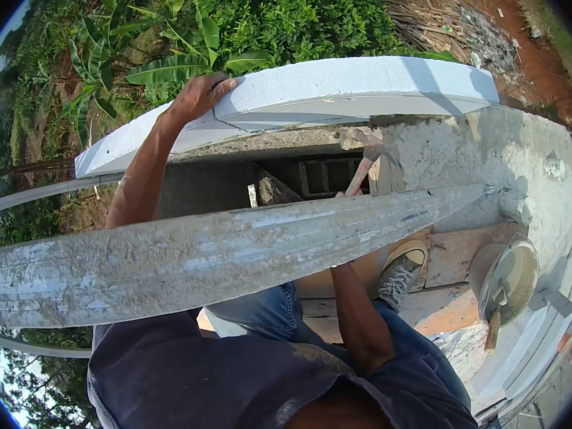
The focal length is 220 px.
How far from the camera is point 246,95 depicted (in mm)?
348

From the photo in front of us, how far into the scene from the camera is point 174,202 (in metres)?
1.17

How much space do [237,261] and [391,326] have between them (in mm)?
437

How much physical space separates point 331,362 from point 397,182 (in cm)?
52.1

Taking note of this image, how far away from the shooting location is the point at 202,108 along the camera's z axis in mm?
331

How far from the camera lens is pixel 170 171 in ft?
3.45

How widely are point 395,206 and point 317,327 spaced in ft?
2.04

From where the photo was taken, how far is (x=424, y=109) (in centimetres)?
47.0

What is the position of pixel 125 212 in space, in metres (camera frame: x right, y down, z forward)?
(-0.221, -0.004, 0.244)

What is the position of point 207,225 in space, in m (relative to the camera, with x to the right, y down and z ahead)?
(-0.028, 0.004, 0.075)

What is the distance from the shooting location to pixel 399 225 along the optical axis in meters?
0.13

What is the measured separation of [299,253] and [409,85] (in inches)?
15.08

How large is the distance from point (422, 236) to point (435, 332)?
377mm

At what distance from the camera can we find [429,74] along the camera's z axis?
0.28 meters

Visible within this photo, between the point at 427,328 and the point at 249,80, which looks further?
the point at 427,328

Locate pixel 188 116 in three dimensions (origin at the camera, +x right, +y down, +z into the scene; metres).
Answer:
(-0.163, -0.165, 0.318)

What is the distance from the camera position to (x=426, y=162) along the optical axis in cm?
51.1

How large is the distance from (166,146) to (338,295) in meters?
0.41

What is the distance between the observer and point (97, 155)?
1.470ft
